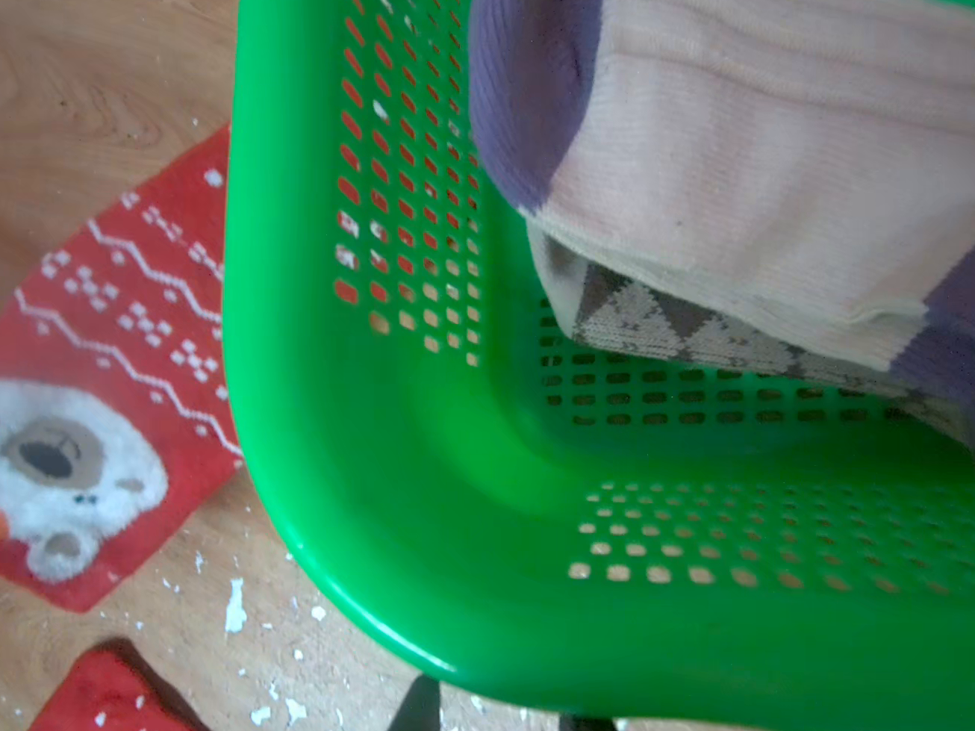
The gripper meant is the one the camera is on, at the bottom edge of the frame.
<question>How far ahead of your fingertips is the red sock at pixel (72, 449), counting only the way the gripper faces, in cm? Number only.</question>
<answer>7.2</answer>
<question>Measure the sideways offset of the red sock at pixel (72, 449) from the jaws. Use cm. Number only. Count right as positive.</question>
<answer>-13.6</answer>
